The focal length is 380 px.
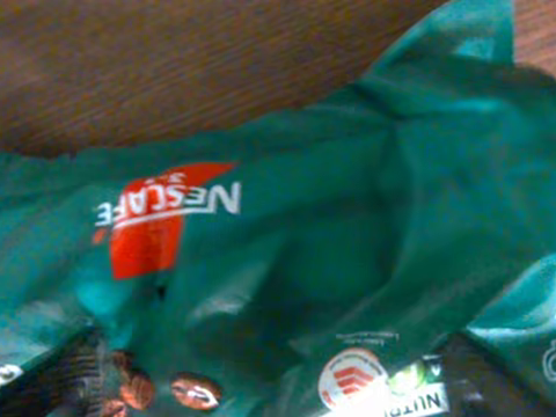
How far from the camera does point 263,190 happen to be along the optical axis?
0.267 ft

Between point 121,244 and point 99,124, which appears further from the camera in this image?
point 99,124

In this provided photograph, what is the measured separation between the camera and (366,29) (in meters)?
0.111

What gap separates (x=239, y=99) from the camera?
0.397 feet

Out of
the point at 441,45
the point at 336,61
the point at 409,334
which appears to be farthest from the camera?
the point at 336,61

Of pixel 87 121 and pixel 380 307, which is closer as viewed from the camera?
pixel 380 307

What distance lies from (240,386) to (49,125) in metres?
0.112

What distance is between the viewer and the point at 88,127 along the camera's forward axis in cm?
12.8

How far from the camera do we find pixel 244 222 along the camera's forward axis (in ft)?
0.261

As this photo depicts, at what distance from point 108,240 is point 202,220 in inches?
0.87

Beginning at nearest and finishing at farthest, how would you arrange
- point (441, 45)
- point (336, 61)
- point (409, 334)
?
point (409, 334), point (441, 45), point (336, 61)

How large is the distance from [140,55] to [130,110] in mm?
18

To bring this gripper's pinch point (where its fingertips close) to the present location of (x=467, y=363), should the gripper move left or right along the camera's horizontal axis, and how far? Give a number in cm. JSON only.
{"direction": "right", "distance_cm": 4.1}

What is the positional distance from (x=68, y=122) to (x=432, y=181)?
11.8 centimetres

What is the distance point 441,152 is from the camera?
0.080 meters

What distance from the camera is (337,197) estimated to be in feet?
0.263

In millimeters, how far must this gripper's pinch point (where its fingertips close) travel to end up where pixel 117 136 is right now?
87

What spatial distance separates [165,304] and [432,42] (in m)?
0.089

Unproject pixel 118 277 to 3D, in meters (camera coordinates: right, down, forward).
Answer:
(-0.034, 0.015, 0.080)

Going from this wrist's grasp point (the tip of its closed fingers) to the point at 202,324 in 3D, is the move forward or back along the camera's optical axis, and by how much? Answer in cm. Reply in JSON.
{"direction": "back", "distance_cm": 2.0}

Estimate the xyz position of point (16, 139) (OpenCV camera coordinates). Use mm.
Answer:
(-93, -25, 132)

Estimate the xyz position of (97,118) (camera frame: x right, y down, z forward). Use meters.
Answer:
(-0.061, -0.031, 0.127)

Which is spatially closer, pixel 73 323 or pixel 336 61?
pixel 73 323

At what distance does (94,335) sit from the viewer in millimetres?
80

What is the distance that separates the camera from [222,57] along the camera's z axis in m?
0.117

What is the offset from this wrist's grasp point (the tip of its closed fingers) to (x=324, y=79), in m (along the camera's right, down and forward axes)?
(0.015, -0.075, 0.022)

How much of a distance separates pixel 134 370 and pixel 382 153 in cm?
6.9
